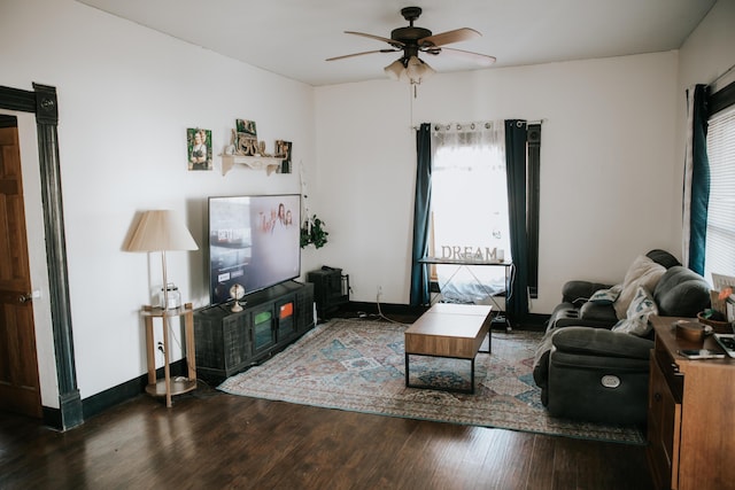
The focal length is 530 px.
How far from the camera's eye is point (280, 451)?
3.09 meters

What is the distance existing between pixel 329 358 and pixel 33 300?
2333 millimetres

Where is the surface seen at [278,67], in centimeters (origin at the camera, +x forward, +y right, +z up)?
(533, -90, 179)

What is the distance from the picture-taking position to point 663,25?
421 centimetres

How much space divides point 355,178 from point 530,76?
7.32ft

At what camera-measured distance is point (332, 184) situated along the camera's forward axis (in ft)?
21.1

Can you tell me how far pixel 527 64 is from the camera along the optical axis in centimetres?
548

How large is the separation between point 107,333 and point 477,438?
2.58m

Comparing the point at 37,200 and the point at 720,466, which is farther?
the point at 37,200

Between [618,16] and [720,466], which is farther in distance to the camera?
[618,16]

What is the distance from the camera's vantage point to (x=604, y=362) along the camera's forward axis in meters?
3.19

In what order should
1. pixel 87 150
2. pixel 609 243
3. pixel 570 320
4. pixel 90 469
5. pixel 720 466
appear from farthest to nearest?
1. pixel 609 243
2. pixel 570 320
3. pixel 87 150
4. pixel 90 469
5. pixel 720 466

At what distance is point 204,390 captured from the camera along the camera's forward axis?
13.3 feet

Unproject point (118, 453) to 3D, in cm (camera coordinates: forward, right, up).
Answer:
(307, -144, -121)

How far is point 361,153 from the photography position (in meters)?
6.27

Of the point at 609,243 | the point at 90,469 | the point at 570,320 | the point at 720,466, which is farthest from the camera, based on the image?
the point at 609,243

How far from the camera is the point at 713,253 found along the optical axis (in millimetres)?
3906

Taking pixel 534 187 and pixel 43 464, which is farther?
pixel 534 187

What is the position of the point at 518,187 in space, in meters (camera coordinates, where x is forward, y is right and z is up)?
(5.57, 1.59, 0.60)

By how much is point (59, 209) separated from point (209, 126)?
164 cm

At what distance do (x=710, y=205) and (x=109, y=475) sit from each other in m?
4.50

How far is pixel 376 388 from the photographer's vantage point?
13.1 feet

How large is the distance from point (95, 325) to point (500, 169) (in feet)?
13.4
